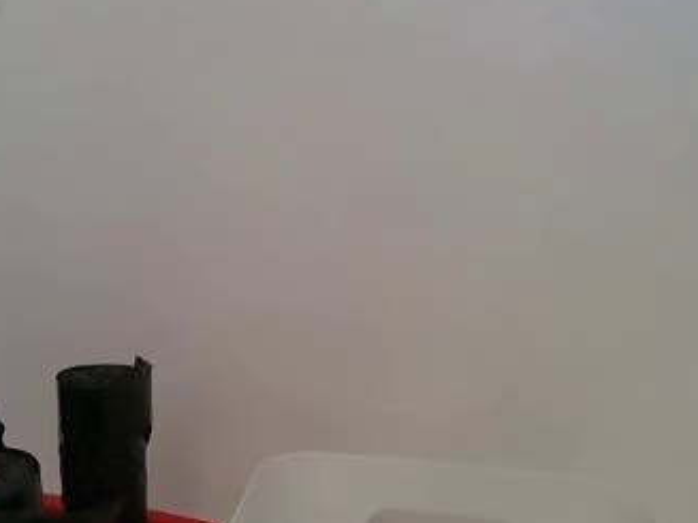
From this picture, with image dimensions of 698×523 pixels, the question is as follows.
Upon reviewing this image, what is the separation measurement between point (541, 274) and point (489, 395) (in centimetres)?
7.8

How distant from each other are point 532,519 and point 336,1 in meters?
0.295

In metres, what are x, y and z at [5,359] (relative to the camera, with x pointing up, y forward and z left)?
(-0.067, 0.557, 0.238)

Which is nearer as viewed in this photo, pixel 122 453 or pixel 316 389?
pixel 122 453

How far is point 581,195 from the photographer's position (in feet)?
1.548

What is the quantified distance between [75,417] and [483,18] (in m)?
0.293

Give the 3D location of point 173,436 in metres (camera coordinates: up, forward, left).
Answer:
(-0.117, 0.548, 0.117)

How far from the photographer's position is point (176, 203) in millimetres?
511

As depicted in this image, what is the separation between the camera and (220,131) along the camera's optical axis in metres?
0.497

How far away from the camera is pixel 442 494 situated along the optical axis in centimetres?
44.8

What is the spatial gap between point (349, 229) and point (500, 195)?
0.282 feet

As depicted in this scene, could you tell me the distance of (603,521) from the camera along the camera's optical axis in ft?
1.412

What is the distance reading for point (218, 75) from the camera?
0.490 m

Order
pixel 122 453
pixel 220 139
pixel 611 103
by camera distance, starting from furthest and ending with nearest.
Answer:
pixel 220 139 → pixel 611 103 → pixel 122 453

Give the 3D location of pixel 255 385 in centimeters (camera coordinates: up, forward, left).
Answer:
(-7.9, 52.9, 6.0)

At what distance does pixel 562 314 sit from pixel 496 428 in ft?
0.257

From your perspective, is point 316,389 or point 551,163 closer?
point 551,163

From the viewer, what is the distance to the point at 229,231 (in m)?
0.510

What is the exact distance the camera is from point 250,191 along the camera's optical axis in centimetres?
50.2

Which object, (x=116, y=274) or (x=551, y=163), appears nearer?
(x=551, y=163)

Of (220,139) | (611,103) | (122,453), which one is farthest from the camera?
(220,139)

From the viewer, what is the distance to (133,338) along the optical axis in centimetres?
53.7

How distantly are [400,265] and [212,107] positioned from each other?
5.61 inches
